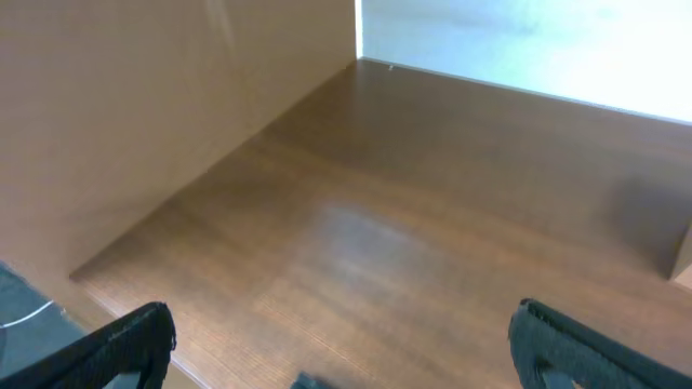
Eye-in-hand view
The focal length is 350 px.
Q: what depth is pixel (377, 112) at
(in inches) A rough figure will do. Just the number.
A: 29
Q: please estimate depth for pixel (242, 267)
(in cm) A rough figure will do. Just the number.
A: 47
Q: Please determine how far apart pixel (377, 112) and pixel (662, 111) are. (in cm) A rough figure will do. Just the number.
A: 55
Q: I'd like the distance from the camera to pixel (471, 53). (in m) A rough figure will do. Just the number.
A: 0.80
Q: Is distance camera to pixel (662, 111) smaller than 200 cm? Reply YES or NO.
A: YES
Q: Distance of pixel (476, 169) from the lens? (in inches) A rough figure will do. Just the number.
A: 23
